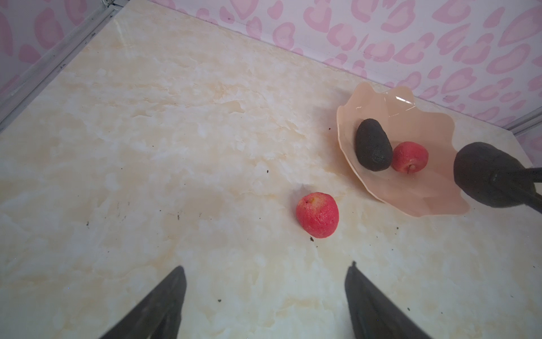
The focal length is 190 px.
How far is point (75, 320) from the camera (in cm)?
18.0
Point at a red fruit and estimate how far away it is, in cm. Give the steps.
Pixel: (317, 210)
Edge pixels: (300, 224), (337, 205)
Apparent size = √((337 - 300)² + (224 - 205)²) = 42 px
Actual size ≈ 5.3 cm
Distance from the camera = focal length × actual size / apparent size = 190 × 5.3 / 42 = 24.0 cm
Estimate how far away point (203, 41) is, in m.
0.41
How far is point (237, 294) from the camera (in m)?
0.22
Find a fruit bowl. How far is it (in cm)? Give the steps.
Pixel: (422, 193)
Edge pixels: (389, 90), (411, 216)
Apparent size = √((411 - 389)² + (216 - 90)²) = 128 px
Actual size ≈ 24.0 cm
Distance from the camera = focal length × actual size / apparent size = 190 × 24.0 / 128 = 35.6 cm
